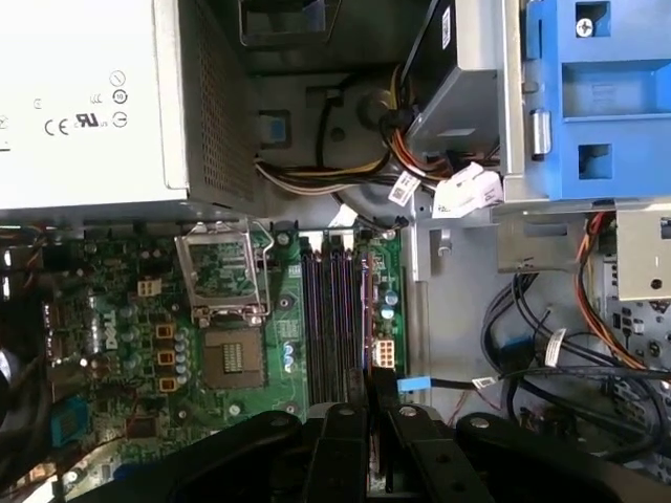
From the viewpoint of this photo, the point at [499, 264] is 0.241 m away.
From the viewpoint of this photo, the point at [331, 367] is 0.282 m away.
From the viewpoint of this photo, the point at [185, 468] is 0.084 m away.
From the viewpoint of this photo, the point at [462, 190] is 0.167 m away.
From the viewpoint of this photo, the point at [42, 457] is 0.230 m away.
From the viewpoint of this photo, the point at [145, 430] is 0.287 m away.
